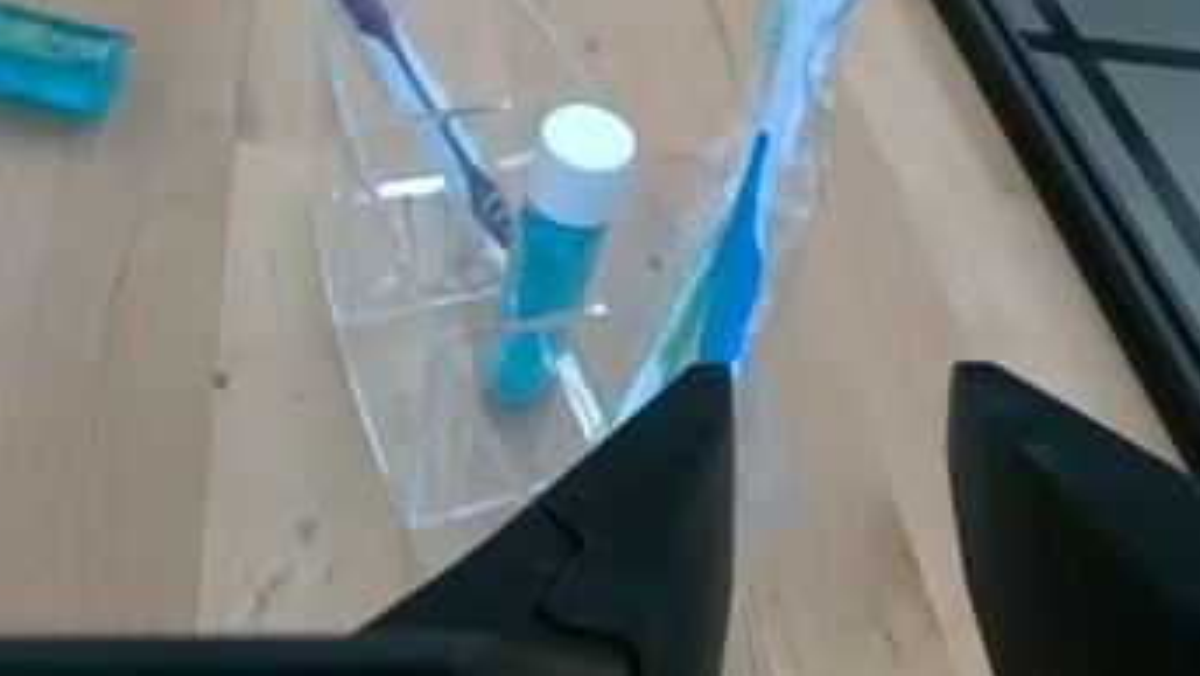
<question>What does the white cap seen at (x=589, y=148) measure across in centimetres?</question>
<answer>2.1</answer>
